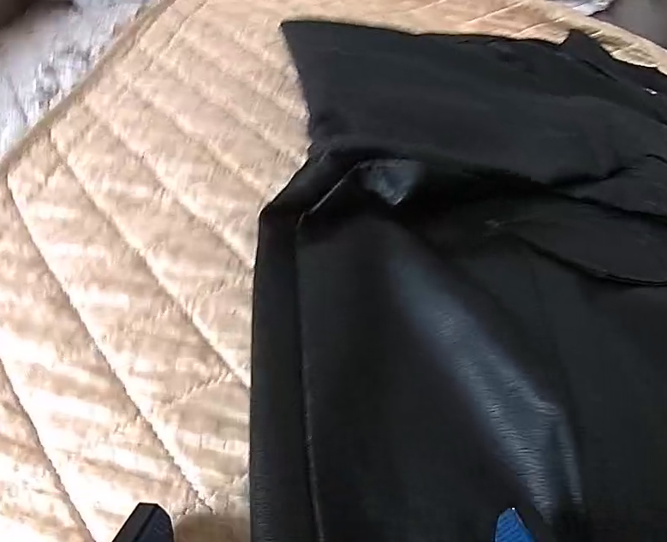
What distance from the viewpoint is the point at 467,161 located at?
0.640 feet

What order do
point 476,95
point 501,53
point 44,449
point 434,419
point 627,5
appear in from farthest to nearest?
point 627,5
point 501,53
point 476,95
point 434,419
point 44,449

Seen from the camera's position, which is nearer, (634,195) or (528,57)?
(634,195)

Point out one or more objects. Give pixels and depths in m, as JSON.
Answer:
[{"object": "peach quilted bedspread", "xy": [39, 338], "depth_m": 0.122}]

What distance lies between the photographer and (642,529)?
3.90 inches

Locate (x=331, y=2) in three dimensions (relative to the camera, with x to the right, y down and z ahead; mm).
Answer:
(-1, -217, 385)

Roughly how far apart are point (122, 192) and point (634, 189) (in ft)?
0.75

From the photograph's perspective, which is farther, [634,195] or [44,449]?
[634,195]

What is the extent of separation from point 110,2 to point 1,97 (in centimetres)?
22.8

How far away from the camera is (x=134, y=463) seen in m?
0.10

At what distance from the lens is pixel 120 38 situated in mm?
293

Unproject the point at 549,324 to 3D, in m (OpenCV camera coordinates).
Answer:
(0.061, 0.014, 0.140)

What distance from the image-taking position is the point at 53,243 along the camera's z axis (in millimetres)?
150

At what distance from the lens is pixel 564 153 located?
9.18 inches

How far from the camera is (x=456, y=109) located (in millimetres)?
243

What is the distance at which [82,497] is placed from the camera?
9.4cm

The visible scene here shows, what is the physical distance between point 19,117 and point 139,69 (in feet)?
0.23

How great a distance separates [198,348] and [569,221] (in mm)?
143
